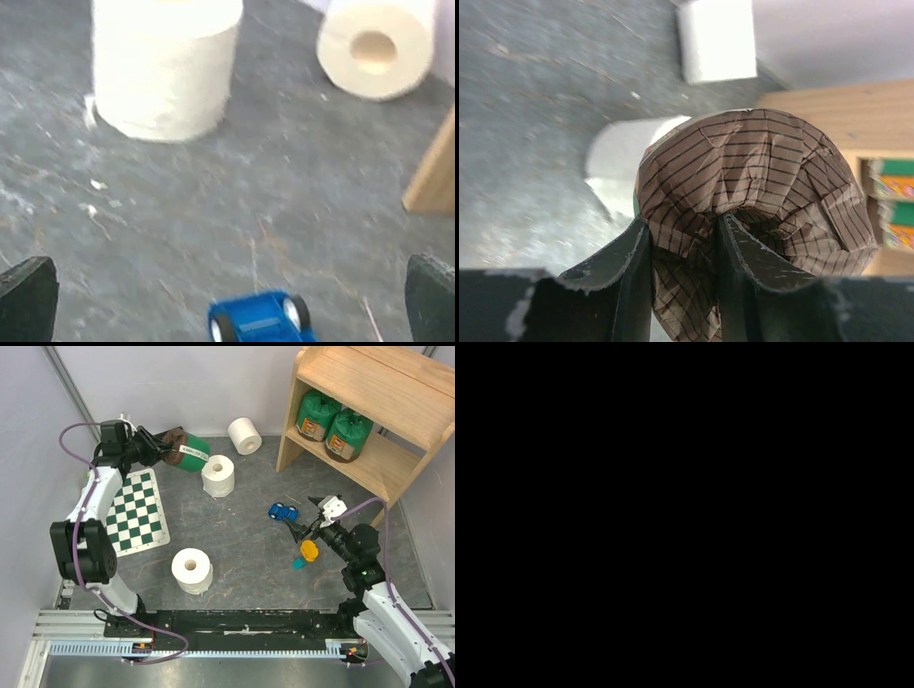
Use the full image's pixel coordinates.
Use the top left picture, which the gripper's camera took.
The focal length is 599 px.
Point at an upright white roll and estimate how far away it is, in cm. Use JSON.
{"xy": [167, 46], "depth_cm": 41.6}
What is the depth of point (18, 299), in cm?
12.2
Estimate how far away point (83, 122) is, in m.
0.483
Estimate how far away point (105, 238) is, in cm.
41.2
